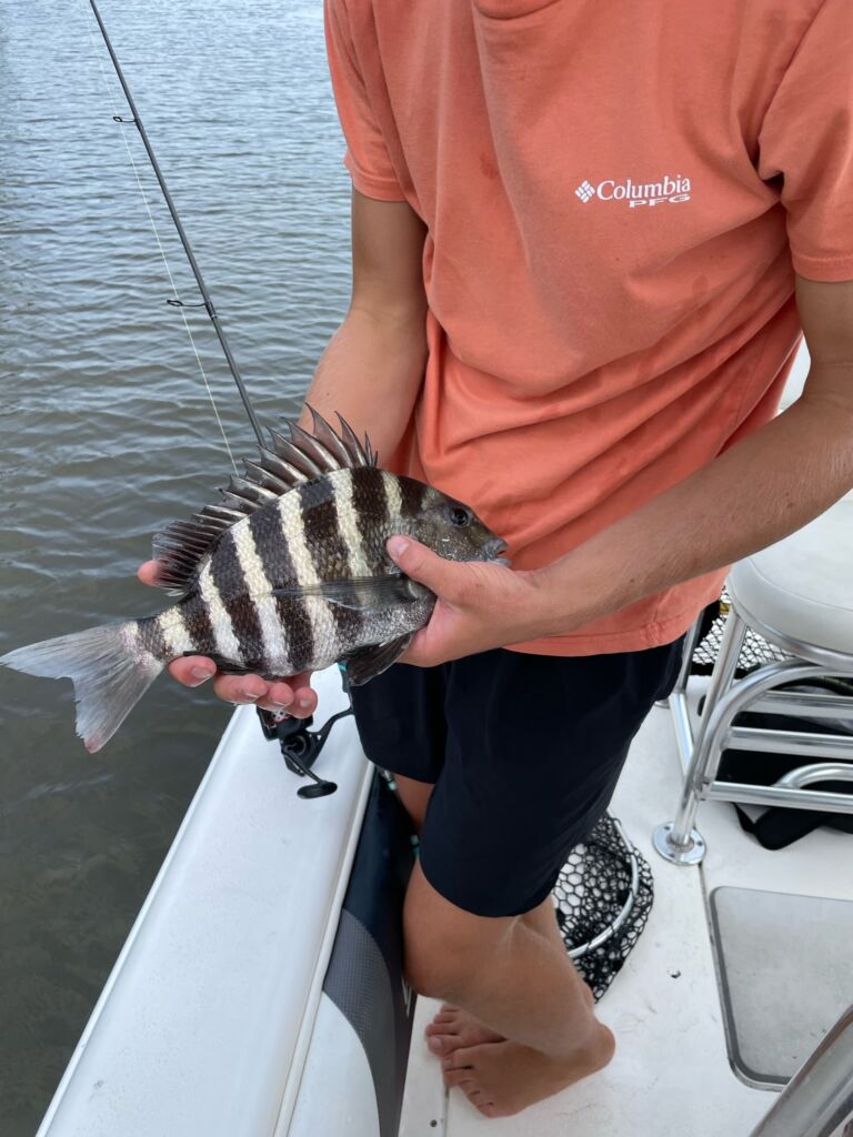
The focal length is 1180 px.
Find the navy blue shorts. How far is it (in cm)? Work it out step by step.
Position in the image: (510, 760)
Edge pixels: (421, 833), (680, 640)
Size in the image = √((680 − 421)² + (833 − 640)²) = 323 px
True size ≈ 38.9 cm
Distance = focal length × true size ÷ size in the image = 1180 × 38.9 ÷ 323 = 142.1 cm
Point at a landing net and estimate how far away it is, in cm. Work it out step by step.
Position in the image: (603, 902)
Edge pixels: (596, 1002), (610, 815)
Size in the image = √((610 − 596)² + (1002 − 815)²) = 188 px
True size ≈ 29.8 cm
Distance = focal length × true size ÷ size in the image = 1180 × 29.8 ÷ 188 = 187.0 cm
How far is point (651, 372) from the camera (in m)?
1.24
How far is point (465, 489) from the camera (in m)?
1.38
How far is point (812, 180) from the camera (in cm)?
108.6
